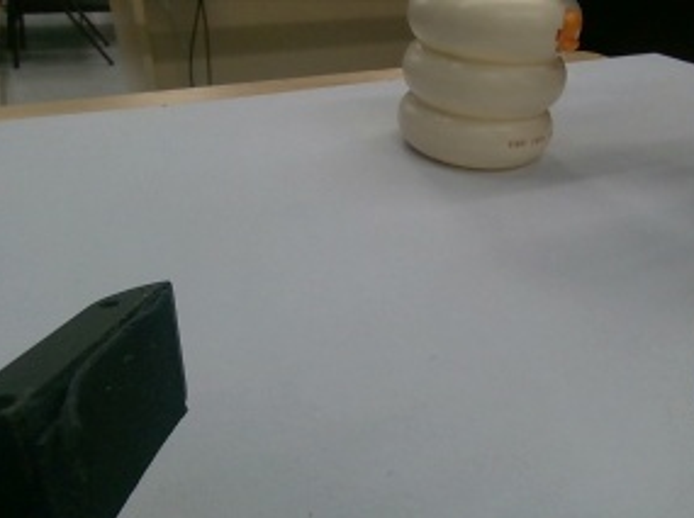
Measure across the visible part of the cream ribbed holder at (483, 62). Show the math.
Physical size ≈ 9.4 cm
Edge pixels: (407, 85), (563, 85)
Size in the image = 563 - 407 = 156 px
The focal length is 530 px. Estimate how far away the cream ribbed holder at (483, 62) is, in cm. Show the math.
Distance = focal length * physical size / size in the image = 530 * 9.4 / 156 = 31.9 cm
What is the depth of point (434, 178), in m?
0.326
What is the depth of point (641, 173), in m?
0.356
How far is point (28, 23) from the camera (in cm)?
319.9
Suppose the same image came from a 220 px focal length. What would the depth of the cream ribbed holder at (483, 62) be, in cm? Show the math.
Distance = focal length * physical size / size in the image = 220 * 9.4 / 156 = 13.3 cm
